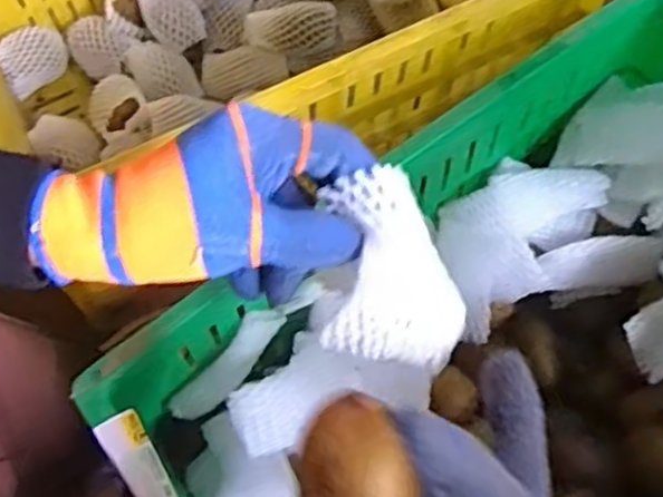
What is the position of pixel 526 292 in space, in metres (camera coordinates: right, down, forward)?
(0.143, 0.032, 0.589)

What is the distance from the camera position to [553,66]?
0.524 metres

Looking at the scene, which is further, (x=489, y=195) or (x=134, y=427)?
(x=489, y=195)

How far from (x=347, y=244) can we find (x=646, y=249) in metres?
0.349

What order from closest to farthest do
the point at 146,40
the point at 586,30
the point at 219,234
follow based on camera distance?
the point at 219,234
the point at 586,30
the point at 146,40

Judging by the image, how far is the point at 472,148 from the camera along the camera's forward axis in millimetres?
549

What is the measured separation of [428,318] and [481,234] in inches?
10.01

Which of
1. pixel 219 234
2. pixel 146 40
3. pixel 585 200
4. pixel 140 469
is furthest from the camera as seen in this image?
pixel 146 40

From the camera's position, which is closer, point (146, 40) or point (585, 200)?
point (585, 200)

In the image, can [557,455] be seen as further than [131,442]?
Yes

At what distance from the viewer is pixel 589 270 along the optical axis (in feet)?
1.980

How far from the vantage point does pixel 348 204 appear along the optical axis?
32.2 cm

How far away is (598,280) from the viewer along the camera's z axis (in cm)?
61.1

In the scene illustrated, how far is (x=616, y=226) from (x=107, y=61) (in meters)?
0.493

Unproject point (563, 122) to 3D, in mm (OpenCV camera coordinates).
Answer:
(184, -101, 631)

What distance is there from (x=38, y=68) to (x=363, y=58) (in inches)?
15.36

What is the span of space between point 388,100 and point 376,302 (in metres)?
0.321

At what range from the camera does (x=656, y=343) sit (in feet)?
1.844

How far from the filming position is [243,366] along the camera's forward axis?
51.1 cm

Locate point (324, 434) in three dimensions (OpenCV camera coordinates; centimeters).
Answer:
(-0.3, 5.9, 25.3)

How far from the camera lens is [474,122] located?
1.686 feet

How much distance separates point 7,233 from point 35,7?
53.4 centimetres

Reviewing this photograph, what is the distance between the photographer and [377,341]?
0.316m
